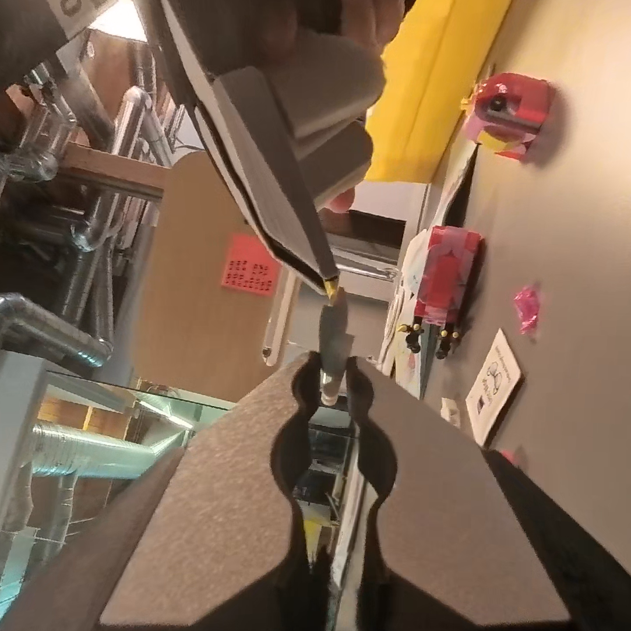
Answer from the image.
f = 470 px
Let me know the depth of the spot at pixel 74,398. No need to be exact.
362cm.
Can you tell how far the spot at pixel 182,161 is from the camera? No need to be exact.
75cm.
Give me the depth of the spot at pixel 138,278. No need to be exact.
452cm.
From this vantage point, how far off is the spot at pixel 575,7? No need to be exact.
30cm.
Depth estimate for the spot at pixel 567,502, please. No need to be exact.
15cm.
